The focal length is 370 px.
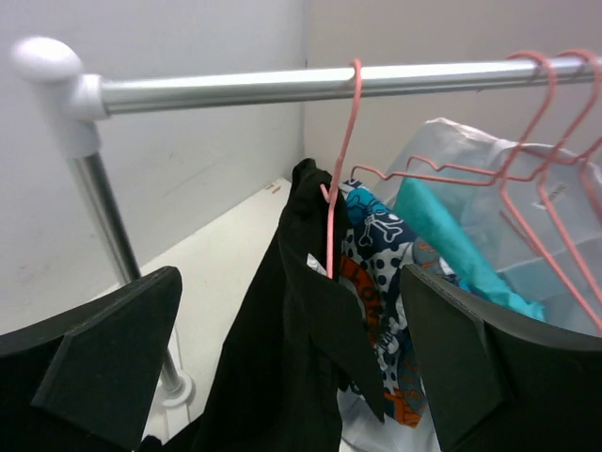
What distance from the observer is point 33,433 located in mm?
72

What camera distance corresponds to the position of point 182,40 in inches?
21.04

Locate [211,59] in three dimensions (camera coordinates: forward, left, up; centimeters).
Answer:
(58.9, 14.6, 27.5)

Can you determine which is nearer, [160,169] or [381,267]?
[381,267]

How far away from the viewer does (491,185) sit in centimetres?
45.7

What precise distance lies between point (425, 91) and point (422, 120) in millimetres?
401

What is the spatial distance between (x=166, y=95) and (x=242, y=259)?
560 millimetres

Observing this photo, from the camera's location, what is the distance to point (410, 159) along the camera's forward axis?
1.865 feet

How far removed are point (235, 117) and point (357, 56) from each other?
25.4 cm

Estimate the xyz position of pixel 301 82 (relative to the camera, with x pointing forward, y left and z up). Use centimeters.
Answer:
(24.7, 0.0, 10.0)

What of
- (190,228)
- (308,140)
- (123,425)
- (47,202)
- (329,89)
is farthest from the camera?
(308,140)

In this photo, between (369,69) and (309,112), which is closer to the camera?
(369,69)

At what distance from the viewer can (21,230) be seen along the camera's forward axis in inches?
19.61

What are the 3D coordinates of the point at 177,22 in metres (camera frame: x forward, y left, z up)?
(0.514, 0.175, 0.294)

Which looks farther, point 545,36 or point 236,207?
point 236,207

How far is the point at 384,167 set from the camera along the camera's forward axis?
76.5cm

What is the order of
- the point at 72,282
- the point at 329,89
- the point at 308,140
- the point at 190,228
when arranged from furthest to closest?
1. the point at 308,140
2. the point at 190,228
3. the point at 72,282
4. the point at 329,89

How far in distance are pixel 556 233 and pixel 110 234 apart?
447 millimetres

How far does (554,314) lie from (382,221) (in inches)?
8.47

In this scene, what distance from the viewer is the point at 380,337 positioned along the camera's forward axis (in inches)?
18.16

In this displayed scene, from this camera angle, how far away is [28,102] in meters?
0.423

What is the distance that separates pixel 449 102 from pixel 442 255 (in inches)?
11.34

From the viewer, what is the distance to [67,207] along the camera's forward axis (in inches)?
20.91
